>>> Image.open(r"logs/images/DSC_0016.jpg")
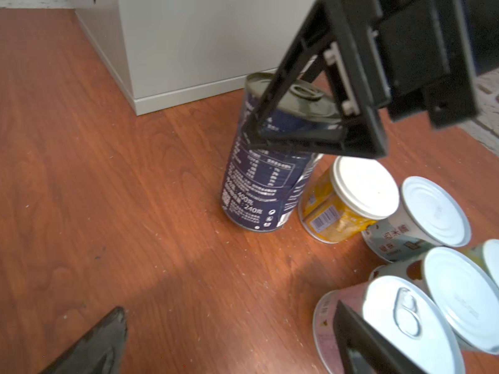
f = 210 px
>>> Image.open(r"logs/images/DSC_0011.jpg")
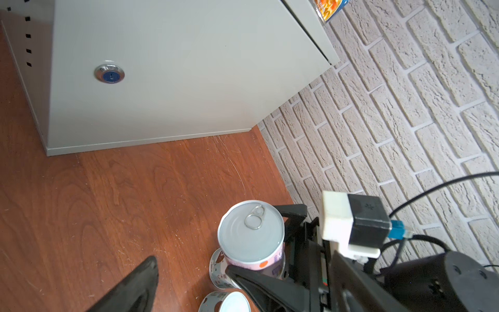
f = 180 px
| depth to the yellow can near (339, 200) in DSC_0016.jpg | 18.9 cm. |
